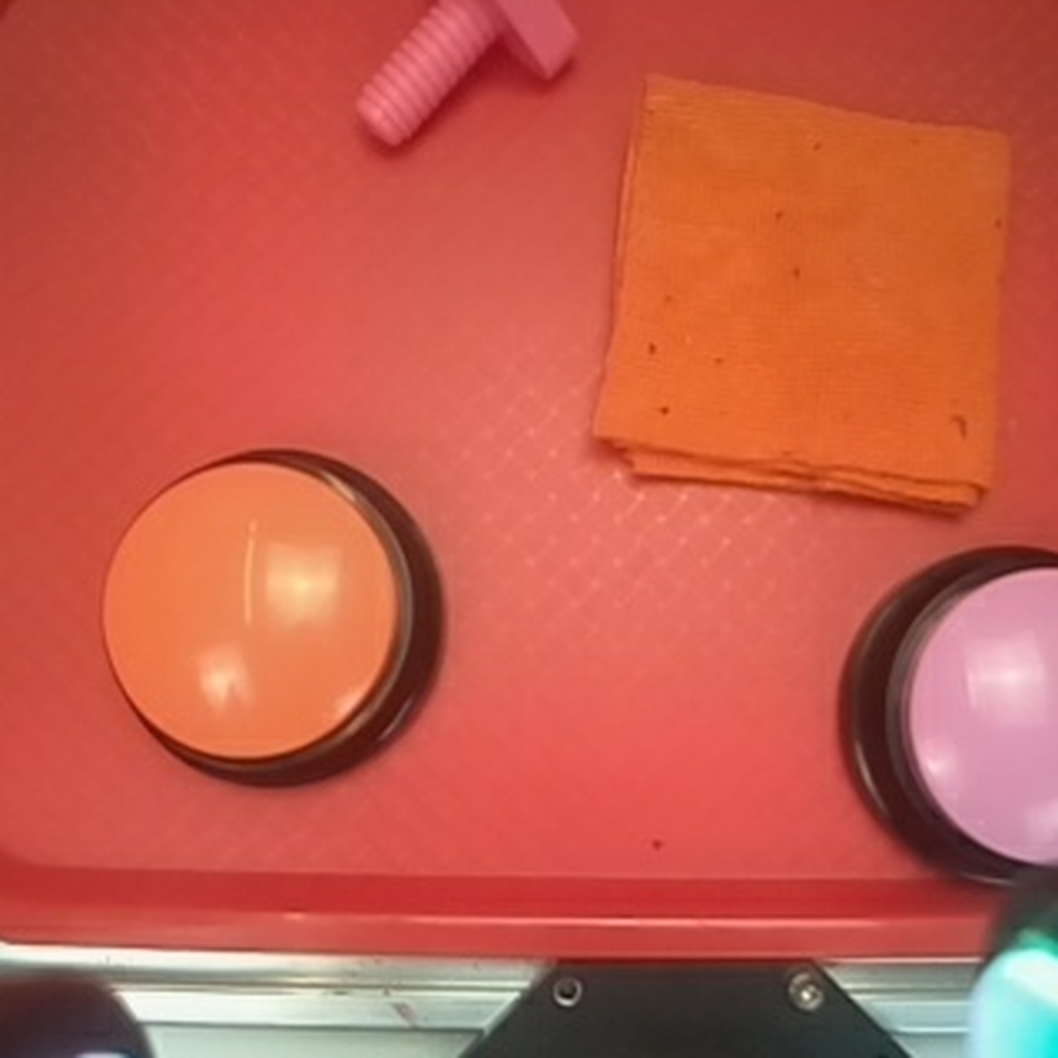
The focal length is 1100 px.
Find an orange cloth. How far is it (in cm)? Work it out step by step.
Location: (807, 316)
Opposite edges: (617, 272), (995, 320)
Apparent span = √((995 − 617)² + (320 − 272)²) = 381 px
Physical span ≈ 10.1 cm
Depth = focal length × physical span ÷ apparent span = 1100 × 10.1 ÷ 381 = 29.2 cm
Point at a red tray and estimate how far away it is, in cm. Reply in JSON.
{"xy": [157, 266], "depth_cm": 29.9}
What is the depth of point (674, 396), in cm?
28.5
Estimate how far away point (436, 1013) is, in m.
0.29
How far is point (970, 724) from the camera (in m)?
0.26
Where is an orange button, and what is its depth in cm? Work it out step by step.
Location: (253, 601)
Opposite edges: (110, 659), (399, 562)
Apparent span = √((399 − 110)² + (659 − 562)²) = 305 px
Physical span ≈ 7.4 cm
Depth = focal length × physical span ÷ apparent span = 1100 × 7.4 ÷ 305 = 26.7 cm
